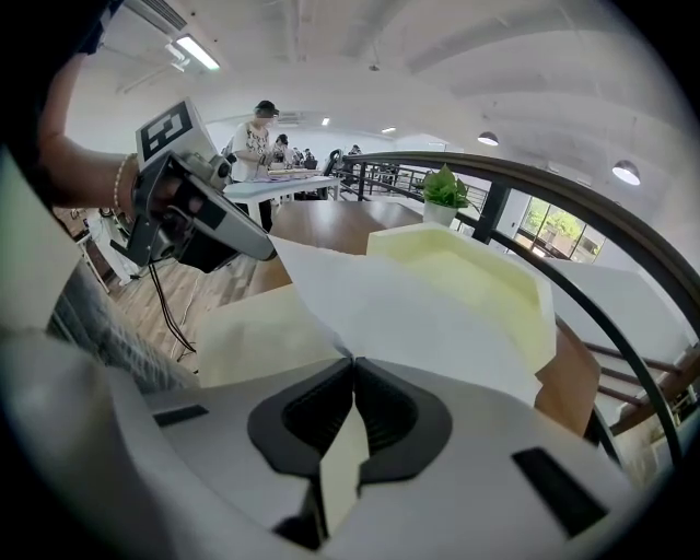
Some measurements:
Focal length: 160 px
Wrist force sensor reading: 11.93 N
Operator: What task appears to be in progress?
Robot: Handling a thin white sheet with two grippers.
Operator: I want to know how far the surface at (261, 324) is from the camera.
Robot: About 18.0 centimetres.
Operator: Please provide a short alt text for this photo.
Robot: Two hand-held grippers hold a thin white sheet above a wooden table beside a railing.
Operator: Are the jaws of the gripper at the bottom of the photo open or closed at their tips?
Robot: Closed at the tips.
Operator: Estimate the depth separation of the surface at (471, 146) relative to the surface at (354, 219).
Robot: I'd say 257.6 centimetres.
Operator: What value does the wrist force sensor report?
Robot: The wrist force sensor reports 11.93 N.
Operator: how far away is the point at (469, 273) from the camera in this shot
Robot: 30.3 centimetres, roughly.
